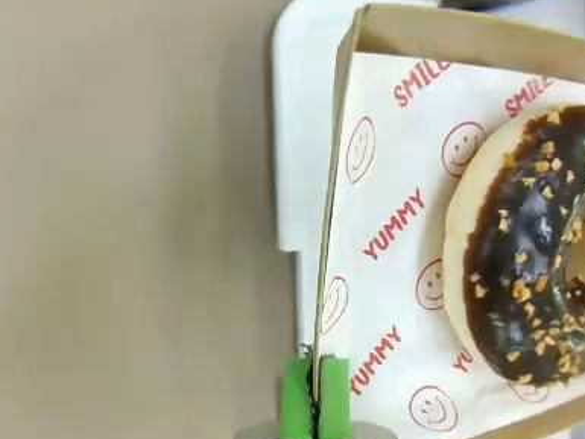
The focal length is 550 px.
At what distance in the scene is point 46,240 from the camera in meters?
0.337

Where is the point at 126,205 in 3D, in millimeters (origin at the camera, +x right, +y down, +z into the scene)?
(-110, -10, 353)

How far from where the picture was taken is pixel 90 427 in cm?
35.8

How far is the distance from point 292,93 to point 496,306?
0.238 meters

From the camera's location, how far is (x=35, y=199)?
0.333 meters

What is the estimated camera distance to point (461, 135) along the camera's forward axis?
6.50 inches

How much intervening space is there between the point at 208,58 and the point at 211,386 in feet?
0.762

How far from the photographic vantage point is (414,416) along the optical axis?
17.6cm

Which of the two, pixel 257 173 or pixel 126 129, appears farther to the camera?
pixel 257 173

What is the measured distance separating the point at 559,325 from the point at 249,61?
0.279 m

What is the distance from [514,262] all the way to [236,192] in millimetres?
251

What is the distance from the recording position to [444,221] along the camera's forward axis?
0.167m

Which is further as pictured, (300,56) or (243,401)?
(243,401)

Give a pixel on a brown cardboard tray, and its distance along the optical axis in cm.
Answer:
[389,307], 16.6 cm

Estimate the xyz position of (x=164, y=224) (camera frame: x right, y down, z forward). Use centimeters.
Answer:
(-8.6, 0.3, 36.3)

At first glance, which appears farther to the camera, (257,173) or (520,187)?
(257,173)

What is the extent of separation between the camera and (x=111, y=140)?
0.346 metres

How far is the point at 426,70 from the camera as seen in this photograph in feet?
0.523
